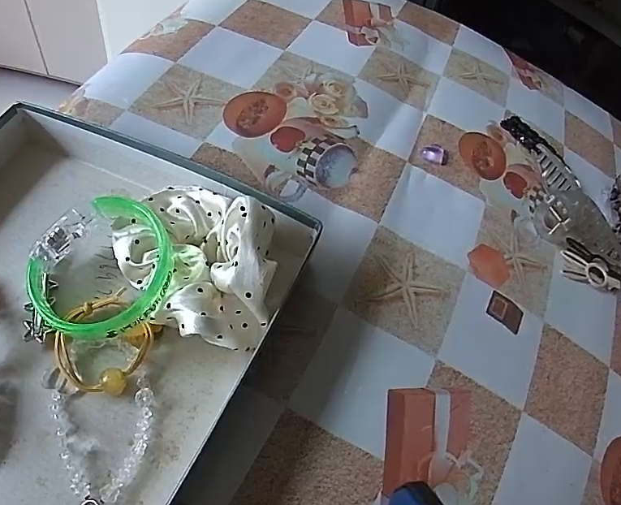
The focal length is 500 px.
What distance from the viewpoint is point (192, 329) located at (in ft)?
0.716

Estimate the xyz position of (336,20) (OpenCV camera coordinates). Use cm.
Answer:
(3.7, -22.2, 44.7)

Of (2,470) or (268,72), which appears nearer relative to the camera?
(2,470)

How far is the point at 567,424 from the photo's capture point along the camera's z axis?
10.66 inches

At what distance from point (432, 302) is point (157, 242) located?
0.162m

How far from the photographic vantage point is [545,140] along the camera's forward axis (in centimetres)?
39.9

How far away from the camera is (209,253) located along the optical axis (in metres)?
0.258

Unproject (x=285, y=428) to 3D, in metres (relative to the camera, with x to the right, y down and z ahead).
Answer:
(-0.011, 0.086, 0.238)

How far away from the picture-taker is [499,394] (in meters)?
0.272

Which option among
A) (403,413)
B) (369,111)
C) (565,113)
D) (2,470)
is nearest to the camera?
(2,470)

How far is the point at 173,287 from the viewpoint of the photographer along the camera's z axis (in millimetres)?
235

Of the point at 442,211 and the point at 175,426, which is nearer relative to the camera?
the point at 175,426

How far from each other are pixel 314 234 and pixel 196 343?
0.085m

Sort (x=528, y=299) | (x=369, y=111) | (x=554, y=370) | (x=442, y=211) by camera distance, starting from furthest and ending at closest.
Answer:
1. (x=369, y=111)
2. (x=442, y=211)
3. (x=528, y=299)
4. (x=554, y=370)

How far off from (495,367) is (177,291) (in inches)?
7.43

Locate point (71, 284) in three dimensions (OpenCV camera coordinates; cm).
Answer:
(-12.8, 1.5, 24.8)

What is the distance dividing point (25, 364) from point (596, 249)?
398 millimetres

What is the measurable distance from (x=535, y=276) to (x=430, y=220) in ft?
0.275

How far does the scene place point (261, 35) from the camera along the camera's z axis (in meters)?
0.411

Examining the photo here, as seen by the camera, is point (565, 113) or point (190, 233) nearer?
point (190, 233)

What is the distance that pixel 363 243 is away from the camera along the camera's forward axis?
308 millimetres

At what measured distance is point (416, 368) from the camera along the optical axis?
26.9cm

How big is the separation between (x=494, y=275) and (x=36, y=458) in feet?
0.955
